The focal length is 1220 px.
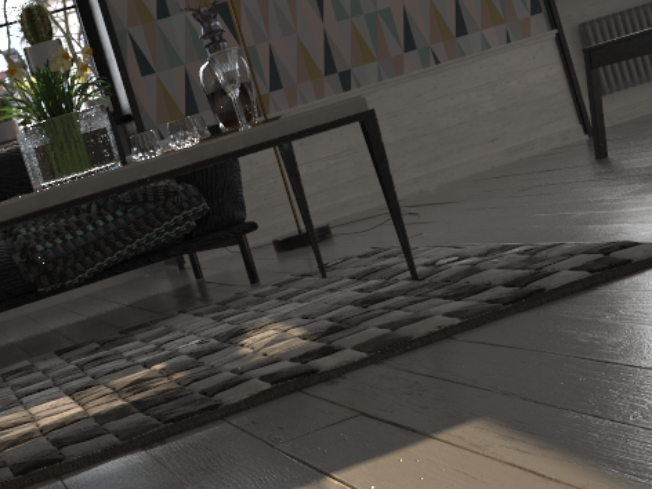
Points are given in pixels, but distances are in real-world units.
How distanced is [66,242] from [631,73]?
401 centimetres

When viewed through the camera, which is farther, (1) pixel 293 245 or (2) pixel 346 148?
(2) pixel 346 148

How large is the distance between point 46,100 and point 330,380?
4.18 ft

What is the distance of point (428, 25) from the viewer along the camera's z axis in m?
6.36

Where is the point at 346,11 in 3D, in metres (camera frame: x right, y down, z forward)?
(0.10, -1.18, 6.21)

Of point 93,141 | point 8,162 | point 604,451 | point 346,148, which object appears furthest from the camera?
point 346,148

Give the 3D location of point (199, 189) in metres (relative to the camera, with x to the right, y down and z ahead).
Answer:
(-0.44, -0.19, 4.28)

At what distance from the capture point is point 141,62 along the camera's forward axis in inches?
231

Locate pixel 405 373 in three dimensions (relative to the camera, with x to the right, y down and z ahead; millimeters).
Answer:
(138, 227, 2191)

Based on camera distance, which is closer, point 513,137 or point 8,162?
point 8,162

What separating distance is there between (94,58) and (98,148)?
299cm

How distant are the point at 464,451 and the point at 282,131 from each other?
1.50 metres

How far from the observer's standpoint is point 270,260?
16.5ft

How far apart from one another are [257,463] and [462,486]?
1.50 feet

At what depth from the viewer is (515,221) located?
154 inches

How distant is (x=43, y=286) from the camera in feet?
13.1

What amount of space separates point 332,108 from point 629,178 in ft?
5.00

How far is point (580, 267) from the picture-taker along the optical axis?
2.60 m

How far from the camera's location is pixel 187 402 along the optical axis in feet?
7.80

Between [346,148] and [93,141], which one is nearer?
[93,141]

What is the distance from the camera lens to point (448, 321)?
8.05ft

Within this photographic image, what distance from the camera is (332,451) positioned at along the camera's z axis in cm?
182

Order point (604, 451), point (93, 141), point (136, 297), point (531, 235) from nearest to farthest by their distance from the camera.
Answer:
point (604, 451) < point (93, 141) < point (531, 235) < point (136, 297)
